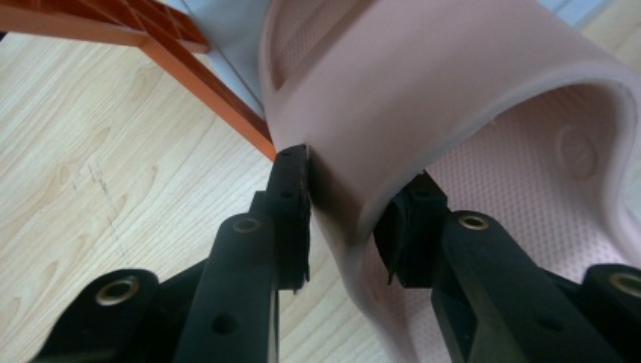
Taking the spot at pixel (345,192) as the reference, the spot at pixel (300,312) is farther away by 8 centimeters.
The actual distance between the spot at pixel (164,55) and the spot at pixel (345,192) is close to 9 centimeters.
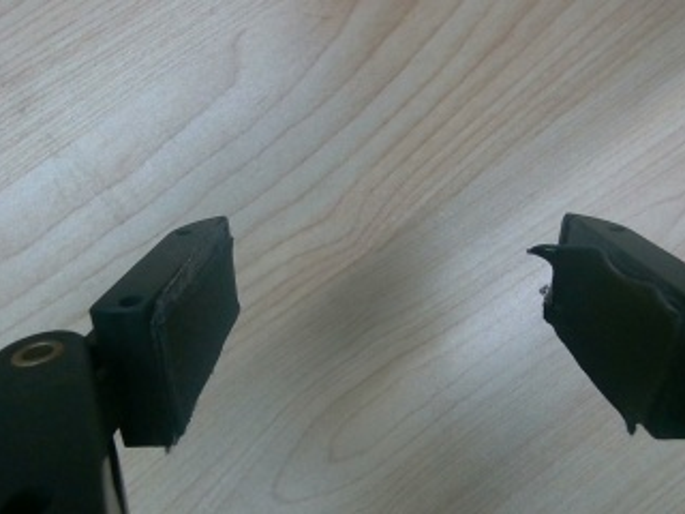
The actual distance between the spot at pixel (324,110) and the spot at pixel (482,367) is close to 10 centimeters.
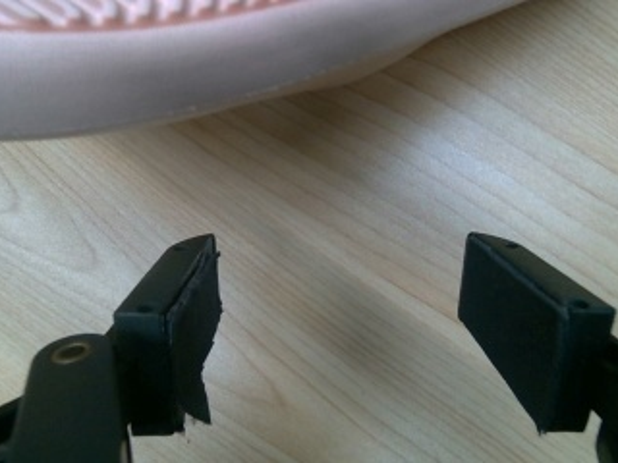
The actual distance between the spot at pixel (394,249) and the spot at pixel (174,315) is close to 9 centimeters.
